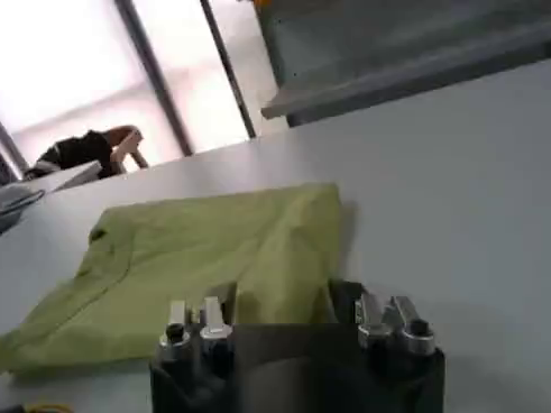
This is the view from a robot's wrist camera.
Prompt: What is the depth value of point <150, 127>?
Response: 2.032 meters

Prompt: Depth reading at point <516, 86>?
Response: 0.445 meters

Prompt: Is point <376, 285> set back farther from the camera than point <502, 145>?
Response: No

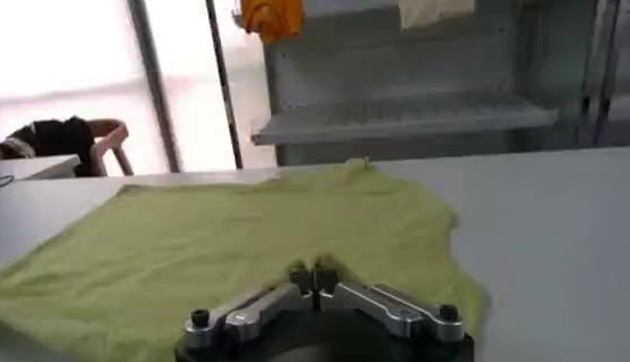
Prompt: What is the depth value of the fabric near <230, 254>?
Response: 0.404 meters

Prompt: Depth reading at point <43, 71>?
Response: 2.005 meters

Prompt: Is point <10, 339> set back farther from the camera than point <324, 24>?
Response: No

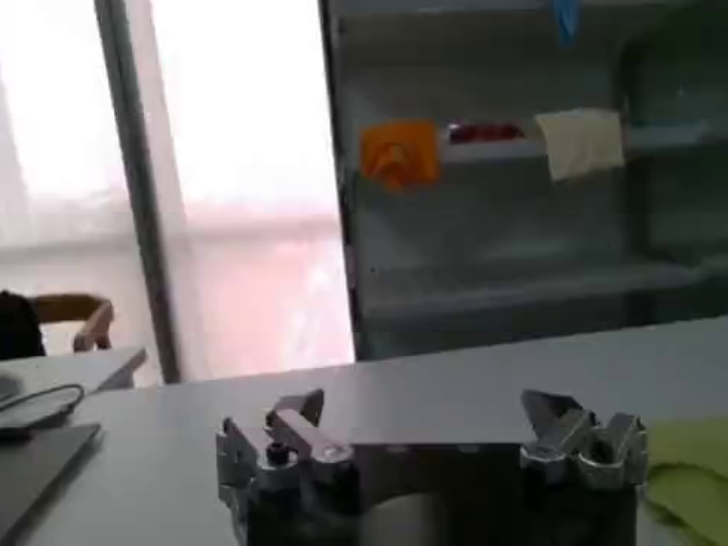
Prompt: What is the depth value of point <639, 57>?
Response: 1.426 meters

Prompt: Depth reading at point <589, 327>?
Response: 1.554 meters

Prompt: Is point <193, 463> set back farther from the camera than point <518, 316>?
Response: No

